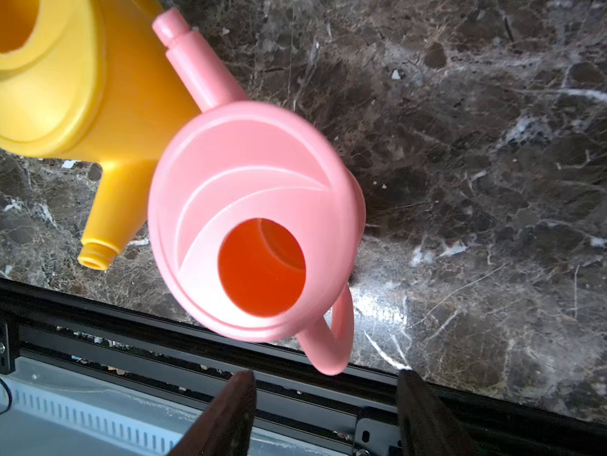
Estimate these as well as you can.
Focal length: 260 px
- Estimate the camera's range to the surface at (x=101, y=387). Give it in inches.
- From the lens, the surface at (x=101, y=387) is about 12.1 in away.
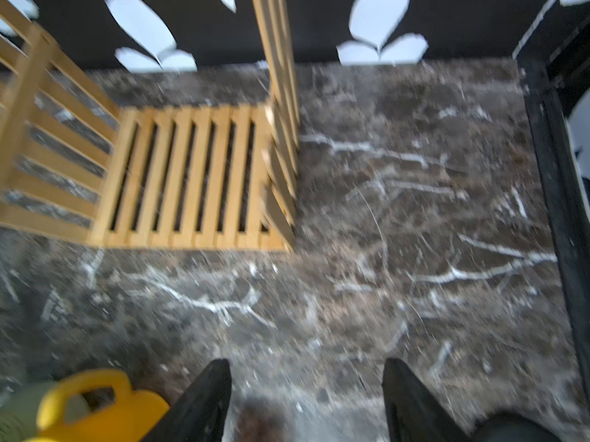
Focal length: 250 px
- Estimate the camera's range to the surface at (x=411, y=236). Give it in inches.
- From the lens, the surface at (x=411, y=236) is about 13.0 in away.
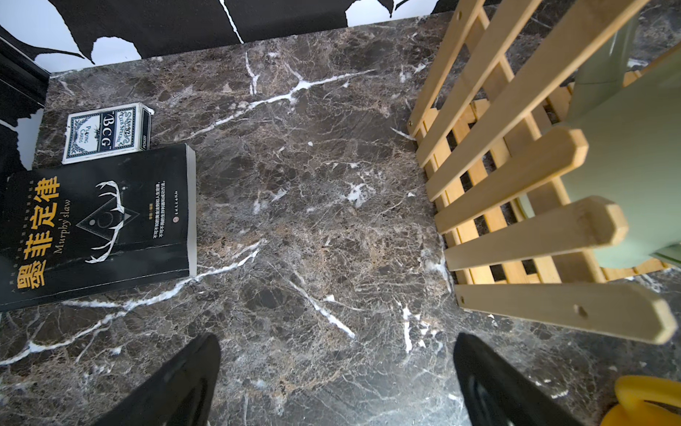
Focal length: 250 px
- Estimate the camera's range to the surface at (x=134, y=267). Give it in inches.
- From the lens, the surface at (x=134, y=267) is about 9.9 in away.
